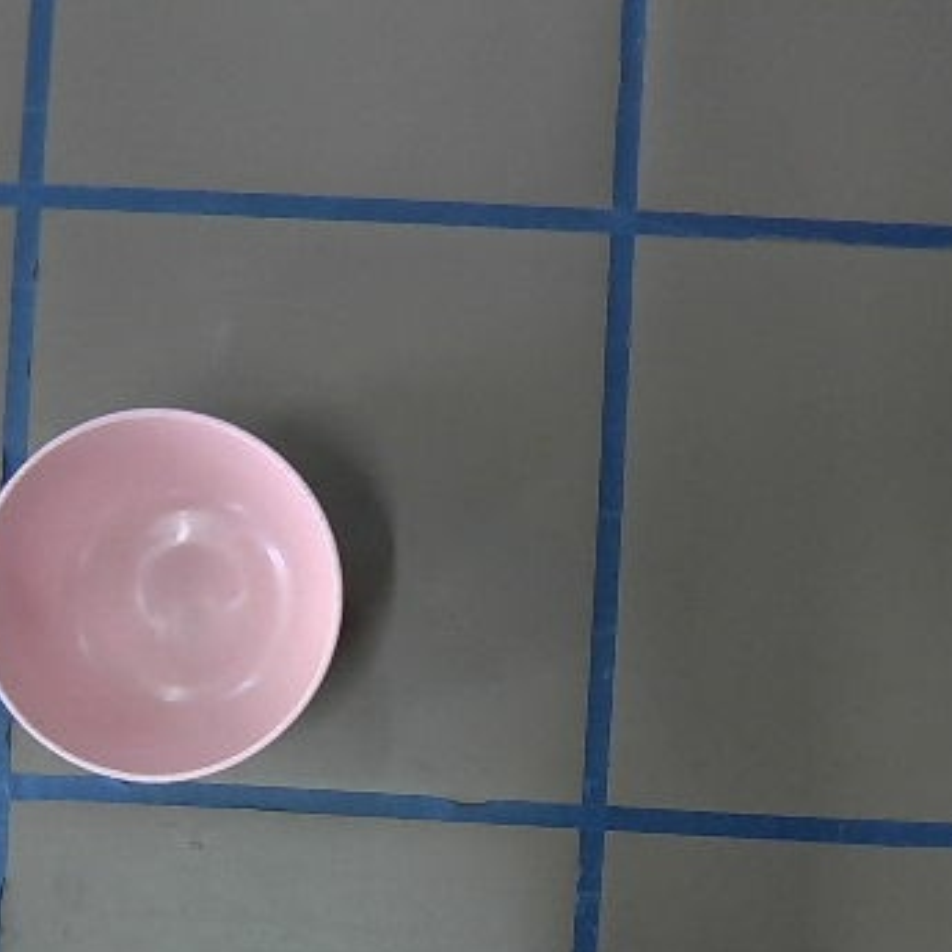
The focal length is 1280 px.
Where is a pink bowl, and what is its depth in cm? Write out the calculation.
Location: (153, 594)
Edges: (25, 726), (286, 464)
Size in pixels = √((286 - 25)² + (726 - 464)²) = 370 px
Real size ≈ 13.4 cm
Depth = focal length · real size / size in pixels = 1280 · 13.4 / 370 = 46.4 cm
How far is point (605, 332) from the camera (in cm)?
51.3
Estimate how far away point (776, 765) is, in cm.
51.1
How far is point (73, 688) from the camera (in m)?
0.488
